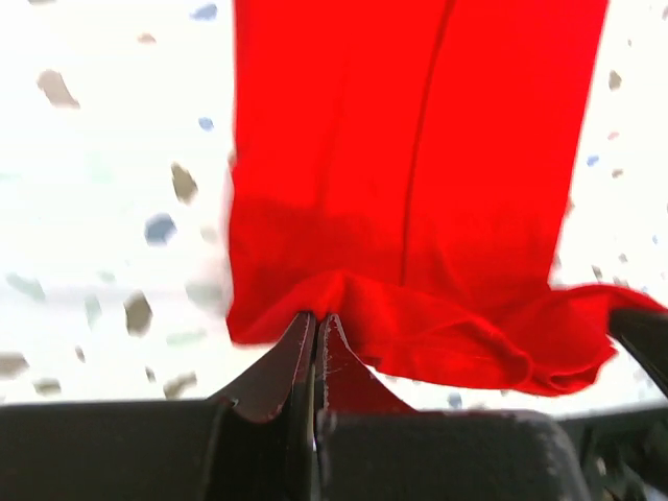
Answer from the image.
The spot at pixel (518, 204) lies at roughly 28.0 cm from the camera.
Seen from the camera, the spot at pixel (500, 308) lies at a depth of 27.6 cm.
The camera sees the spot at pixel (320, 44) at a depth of 20.7 cm.
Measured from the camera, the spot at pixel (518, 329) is 23.7 cm away.
